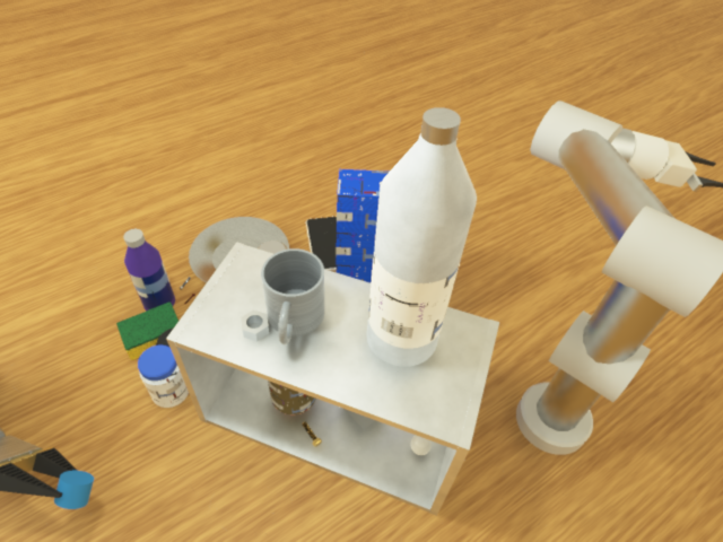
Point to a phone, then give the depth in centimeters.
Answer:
(323,239), 107.4 centimeters

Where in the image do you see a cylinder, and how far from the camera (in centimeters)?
(73, 489), 63.9 centimeters

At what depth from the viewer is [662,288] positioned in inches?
21.01

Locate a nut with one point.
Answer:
(254, 318)

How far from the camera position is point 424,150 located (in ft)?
1.447

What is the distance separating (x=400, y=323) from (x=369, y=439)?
11.87 inches

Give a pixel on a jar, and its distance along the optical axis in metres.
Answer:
(162, 376), 0.757 metres

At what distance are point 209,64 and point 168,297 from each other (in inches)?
35.42

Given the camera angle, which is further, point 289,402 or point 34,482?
point 289,402

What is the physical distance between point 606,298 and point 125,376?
0.724 m

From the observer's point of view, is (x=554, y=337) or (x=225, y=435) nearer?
(x=225, y=435)

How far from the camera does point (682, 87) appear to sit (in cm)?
154.3

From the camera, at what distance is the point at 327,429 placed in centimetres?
80.4

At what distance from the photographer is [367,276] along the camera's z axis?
0.847 meters

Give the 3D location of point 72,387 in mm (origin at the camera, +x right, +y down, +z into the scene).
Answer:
(-471, 191, 839)

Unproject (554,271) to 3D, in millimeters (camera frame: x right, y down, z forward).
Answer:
(375, 1, 1056)

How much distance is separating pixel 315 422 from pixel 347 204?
33.8cm

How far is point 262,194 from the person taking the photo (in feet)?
3.837

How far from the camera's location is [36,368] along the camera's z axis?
0.858 m

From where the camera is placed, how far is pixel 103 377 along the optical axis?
85.4cm

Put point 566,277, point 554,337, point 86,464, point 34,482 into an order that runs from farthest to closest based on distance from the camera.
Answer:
point 566,277
point 554,337
point 86,464
point 34,482
